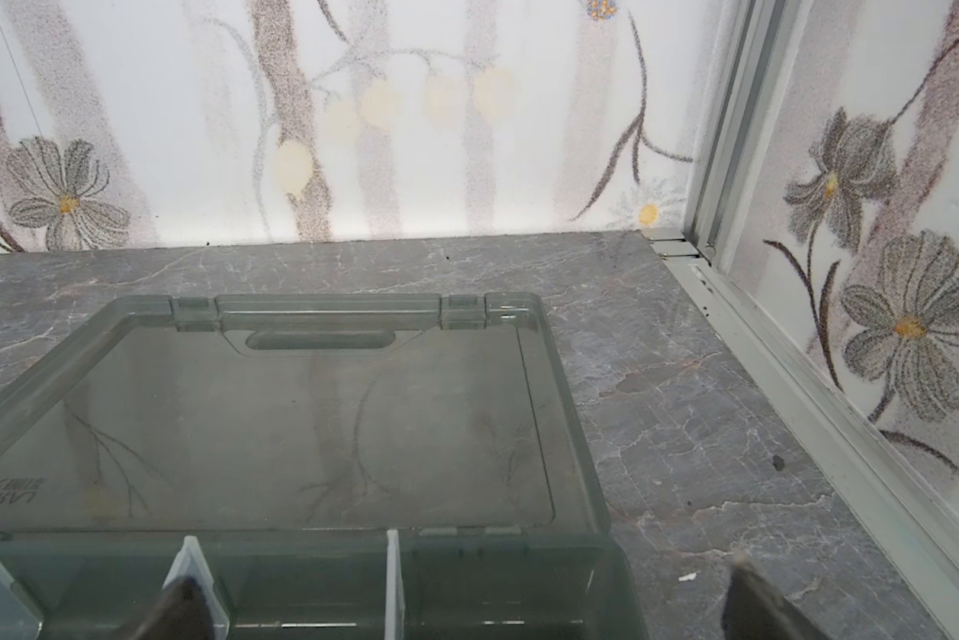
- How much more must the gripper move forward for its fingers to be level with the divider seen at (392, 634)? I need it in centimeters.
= 3.2
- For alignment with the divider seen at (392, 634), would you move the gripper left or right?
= left
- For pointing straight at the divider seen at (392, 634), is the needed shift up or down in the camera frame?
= down
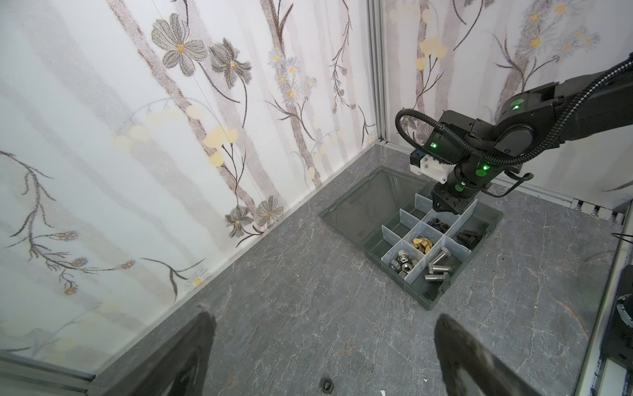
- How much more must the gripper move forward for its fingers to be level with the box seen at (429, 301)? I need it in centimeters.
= 24.5
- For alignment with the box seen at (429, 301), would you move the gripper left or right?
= right
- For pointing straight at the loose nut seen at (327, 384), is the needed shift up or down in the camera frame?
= down
